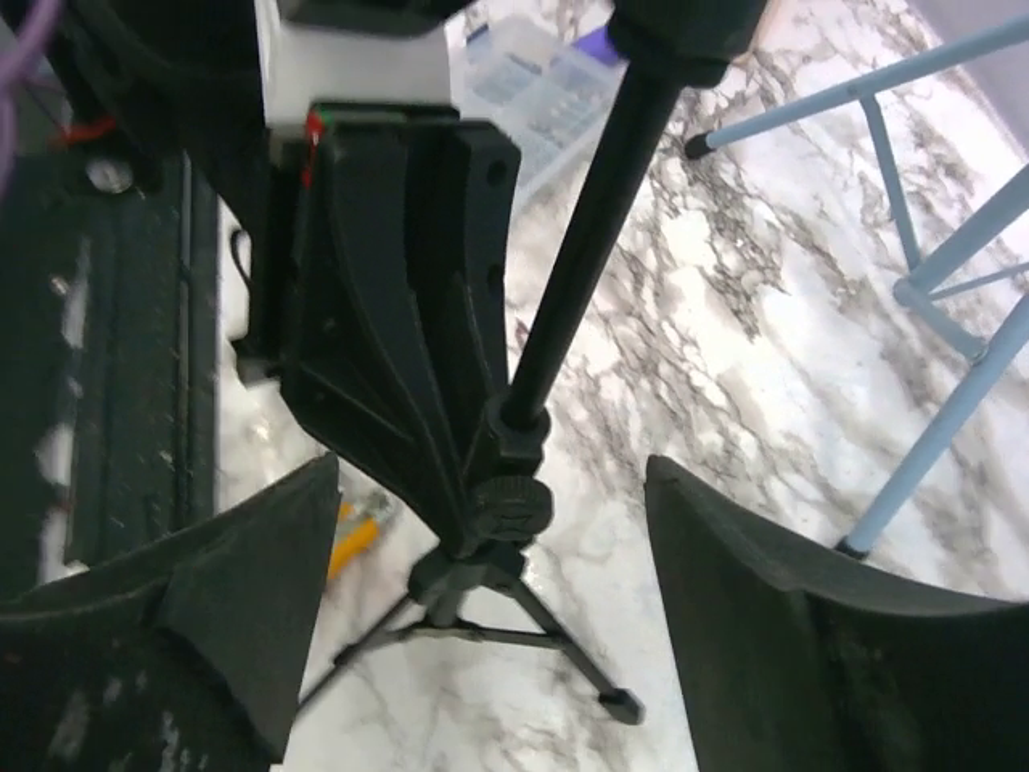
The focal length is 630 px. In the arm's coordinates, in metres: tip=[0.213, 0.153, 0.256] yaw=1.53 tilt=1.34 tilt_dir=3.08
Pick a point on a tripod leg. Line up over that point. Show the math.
Tripod leg: at (616, 700)
Where the gripper would land: (491, 491)
Gap right in the image ≈ 0.062 m
Gap up in the image ≈ -0.048 m
Image right, in the arm's axes = (cos(yaw), sin(yaw)) = (cos(1.53), sin(1.53)) = (0.041, 0.999)
Image up, in the arm's axes = (-sin(yaw), cos(yaw)) = (-0.999, 0.041)
Move = gap right × image right + gap up × image up = 0.062 × (0.041, 0.999) + (-0.048) × (-0.999, 0.041) = (0.050, 0.060) m
Goal = tip + move = (0.213, 0.153) + (0.050, 0.060) = (0.263, 0.213) m
Distance to move = √(0.050² + 0.060²) = 0.078 m
Lined up before moving (within 0.02 m)? 0.078 ≥ 0.02, so no
